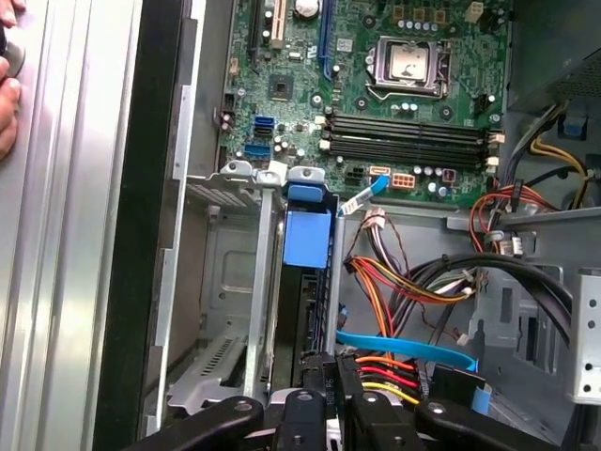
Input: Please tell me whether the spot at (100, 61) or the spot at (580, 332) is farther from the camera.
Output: spot at (100, 61)
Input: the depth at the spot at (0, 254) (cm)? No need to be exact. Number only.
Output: 34
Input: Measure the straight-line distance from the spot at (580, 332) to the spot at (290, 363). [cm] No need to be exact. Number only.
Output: 14
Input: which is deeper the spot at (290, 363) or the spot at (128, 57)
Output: spot at (128, 57)
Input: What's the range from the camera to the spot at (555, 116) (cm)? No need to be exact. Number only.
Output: 32
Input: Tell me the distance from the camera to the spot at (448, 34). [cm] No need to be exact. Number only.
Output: 33
